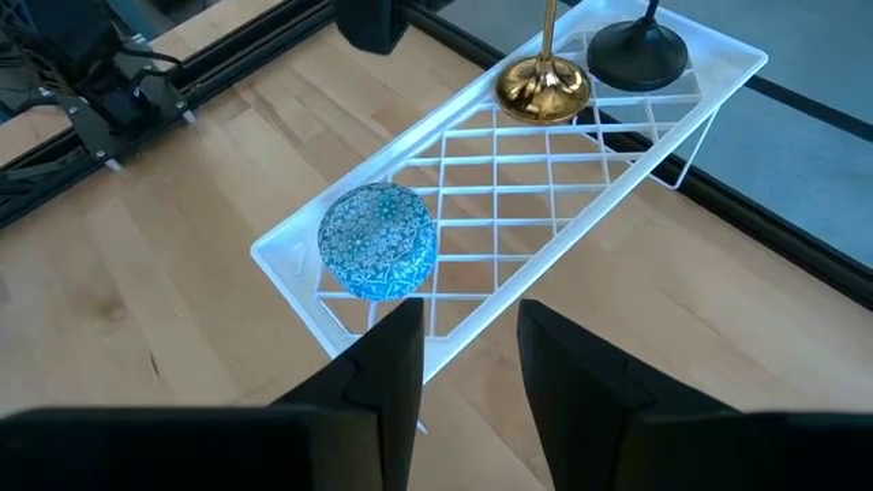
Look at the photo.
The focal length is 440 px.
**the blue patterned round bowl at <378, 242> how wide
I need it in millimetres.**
62 mm.

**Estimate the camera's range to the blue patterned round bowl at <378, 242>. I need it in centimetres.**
22.9 cm.

